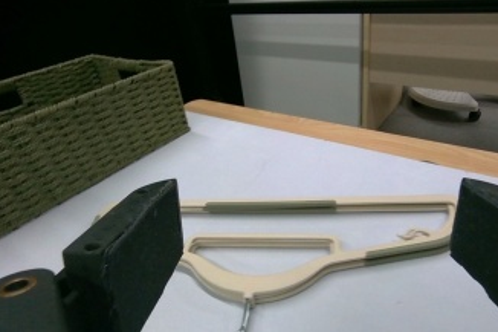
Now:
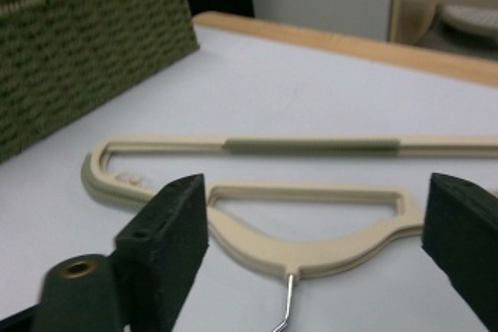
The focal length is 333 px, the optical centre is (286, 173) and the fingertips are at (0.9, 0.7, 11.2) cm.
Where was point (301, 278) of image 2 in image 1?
[256, 302]
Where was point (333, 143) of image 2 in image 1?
[287, 203]
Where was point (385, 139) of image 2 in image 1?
[325, 200]
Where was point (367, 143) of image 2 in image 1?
[312, 203]
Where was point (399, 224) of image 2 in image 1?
[330, 260]
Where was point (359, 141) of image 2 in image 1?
[306, 202]
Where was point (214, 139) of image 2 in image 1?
[197, 203]
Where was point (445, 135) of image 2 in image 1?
[371, 196]
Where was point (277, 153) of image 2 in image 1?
[245, 212]
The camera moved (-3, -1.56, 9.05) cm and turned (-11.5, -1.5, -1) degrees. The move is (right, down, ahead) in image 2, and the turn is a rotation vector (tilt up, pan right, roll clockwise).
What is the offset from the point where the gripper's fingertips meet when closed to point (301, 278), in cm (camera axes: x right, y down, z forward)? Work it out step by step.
In image 1: (256, 302)
Lens distortion: small
Corrected for the turn = (256, 302) rotated by (11.5, 1.5, 1) degrees = (265, 229)
Shift in y = 229 - 278 = -49 px
Pixels from centre = 229 - 173 = 56 px
Depth = (focal length × move down - pixels from centre × move ahead) / shift = (333 × (-1.56) - 56 × 9.05) / (-49) = (-519.48 - 506.8) / (-49) = -1026.28 / (-49) = 20.9 cm
Right of the camera = (x - centre x) × depth / focal length = (301 - 286) × 20.9 / 333 = 0.9 cm
Down from the camera = (y - centre y) × depth / focal length = (278 - 173) × 20.9 / 333 = 6.6 cm
From the fingertips = (right, down, depth) - fingertips = (0.9, 6.6, 20.9) - (0.9, 0.7, 11.2) = (0.0, 5.9, 9.7) cm
Between the fingers? no
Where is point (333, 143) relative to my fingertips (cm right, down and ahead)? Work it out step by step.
In image 1: (287, 203)
Lens distortion: small
Corrected for the turn = (287, 203) rotated by (11.5, 1.5, 1) degrees = (296, 136)
Shift in x = 296 - 333 = -37 px
Pixels from centre = 296 - 286 = 10 px
Depth = (focal length × move right - pixels from centre × move ahead) / shift = (333 × (-3) - 10 × 9.05) / (-37) = (-999 - 90.5) / (-37) = -1089.5 / (-37) = 29.4 cm
Right of the camera = (x - centre x) × depth / focal length = (333 - 286) × 29.4 / 333 = 4.1 cm
Down from the camera = (y - centre y) × depth / focal length = (143 - 173) × 29.4 / 333 = -2.6 cm
From the fingertips = (right, down, depth) - fingertips = (4.1, -2.6, 29.4) - (0.9, 0.7, 11.2) = (3.2, -3.3, 18.2) cm
Between the fingers? no
